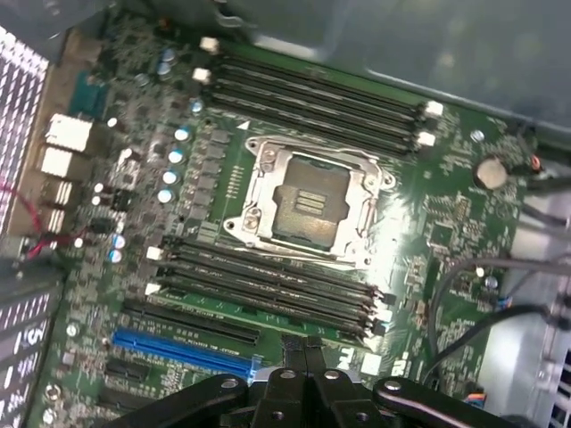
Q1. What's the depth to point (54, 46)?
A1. 19.2 cm.

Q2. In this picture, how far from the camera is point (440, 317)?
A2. 23.7 cm.

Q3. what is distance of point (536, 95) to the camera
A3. 20.0 cm.

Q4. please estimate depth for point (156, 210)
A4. 23.1 cm.

